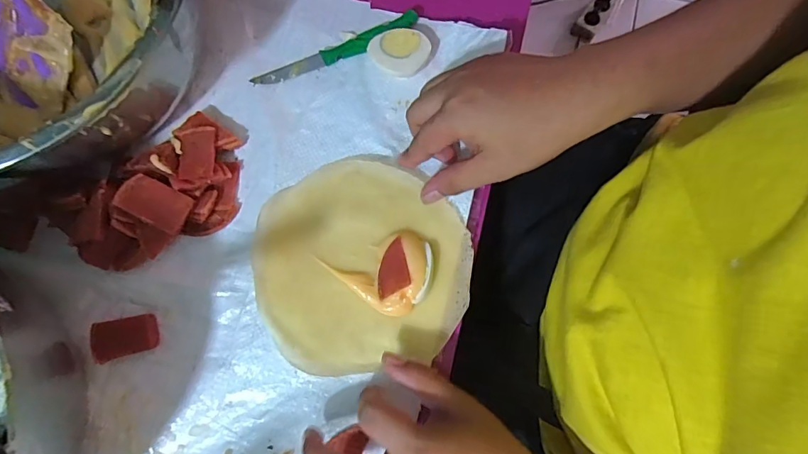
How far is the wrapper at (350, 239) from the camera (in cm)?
36.0
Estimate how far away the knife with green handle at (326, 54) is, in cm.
39.1
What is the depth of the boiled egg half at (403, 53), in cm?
38.5
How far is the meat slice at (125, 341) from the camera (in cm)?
35.3
